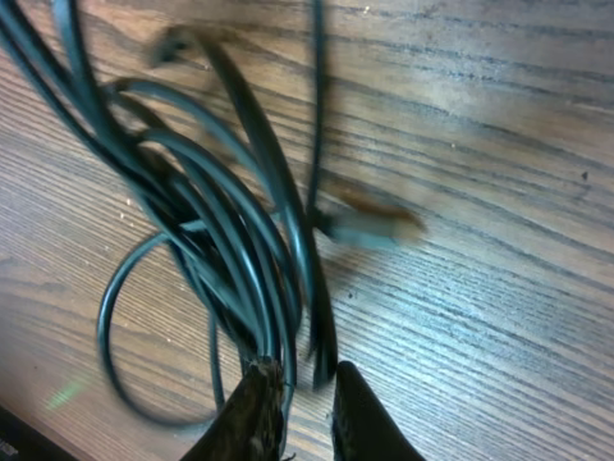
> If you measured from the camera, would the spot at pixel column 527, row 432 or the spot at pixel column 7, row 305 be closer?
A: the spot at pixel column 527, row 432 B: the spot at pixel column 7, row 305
A: the spot at pixel column 527, row 432
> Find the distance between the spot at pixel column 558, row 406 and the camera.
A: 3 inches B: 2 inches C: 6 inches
C: 6 inches
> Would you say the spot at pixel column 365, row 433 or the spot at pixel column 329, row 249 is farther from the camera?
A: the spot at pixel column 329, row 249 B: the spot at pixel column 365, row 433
A: the spot at pixel column 329, row 249
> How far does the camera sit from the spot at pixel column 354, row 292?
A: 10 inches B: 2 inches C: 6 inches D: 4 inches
C: 6 inches
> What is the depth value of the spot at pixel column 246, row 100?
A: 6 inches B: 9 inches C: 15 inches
A: 6 inches
